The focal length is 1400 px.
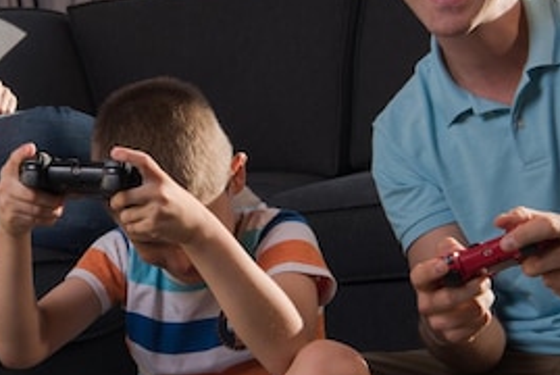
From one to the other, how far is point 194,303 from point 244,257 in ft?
0.56

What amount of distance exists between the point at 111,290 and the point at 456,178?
1.42 ft

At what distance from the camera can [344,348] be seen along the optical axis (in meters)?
1.33

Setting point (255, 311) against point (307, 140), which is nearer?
point (255, 311)

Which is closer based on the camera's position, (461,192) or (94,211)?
(461,192)

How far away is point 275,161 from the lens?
2.82 m

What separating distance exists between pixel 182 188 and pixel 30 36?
1.71 meters

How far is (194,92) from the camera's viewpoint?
4.86 ft

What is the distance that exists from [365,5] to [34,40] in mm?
706

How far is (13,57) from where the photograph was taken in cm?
288

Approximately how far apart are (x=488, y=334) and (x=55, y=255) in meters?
0.74

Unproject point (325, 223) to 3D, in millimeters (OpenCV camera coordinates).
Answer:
(73, 59, 2276)

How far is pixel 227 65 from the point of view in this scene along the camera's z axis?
2.89m

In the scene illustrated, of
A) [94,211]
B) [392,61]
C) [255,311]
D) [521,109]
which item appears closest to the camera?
[255,311]

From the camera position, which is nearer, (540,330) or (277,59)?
(540,330)

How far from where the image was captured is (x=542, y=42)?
1602 millimetres

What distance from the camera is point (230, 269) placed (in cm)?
131

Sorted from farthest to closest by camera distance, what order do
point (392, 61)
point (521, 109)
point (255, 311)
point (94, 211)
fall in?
point (392, 61) > point (94, 211) > point (521, 109) > point (255, 311)

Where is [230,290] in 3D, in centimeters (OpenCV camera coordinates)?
(-5, 10, 132)

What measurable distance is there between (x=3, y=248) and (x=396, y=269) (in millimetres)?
998

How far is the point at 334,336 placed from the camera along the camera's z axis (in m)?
2.35

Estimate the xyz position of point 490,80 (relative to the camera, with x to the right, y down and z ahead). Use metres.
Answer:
(0.24, -0.12, 1.64)

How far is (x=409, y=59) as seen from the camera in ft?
8.89
